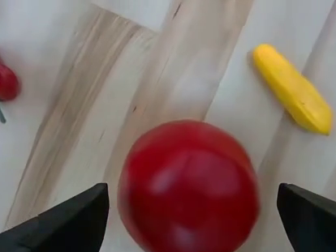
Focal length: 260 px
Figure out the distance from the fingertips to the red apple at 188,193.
0.005 m.

